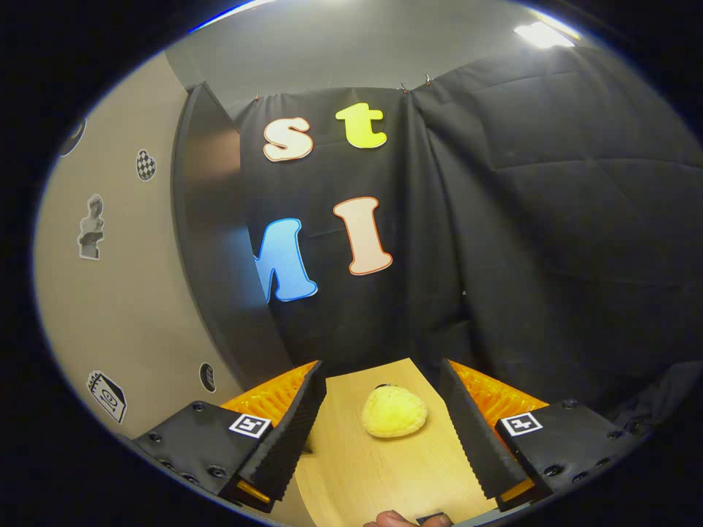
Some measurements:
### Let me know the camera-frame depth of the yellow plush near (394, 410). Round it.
46 cm.

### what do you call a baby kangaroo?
a joey

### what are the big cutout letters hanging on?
a black curtain

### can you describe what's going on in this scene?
a gripper with black and orange jaws is pointed at a wooden surface with a fuzzy yellow object on it. behind it, colorful cutout letters hang on black fabric, and the pale wall on the left has some black and white stickers. the tips of someone's fingers show at the bottom edge.

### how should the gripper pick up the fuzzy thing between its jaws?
close the jaws gently around its sides and lift slowly, since it looks soft.

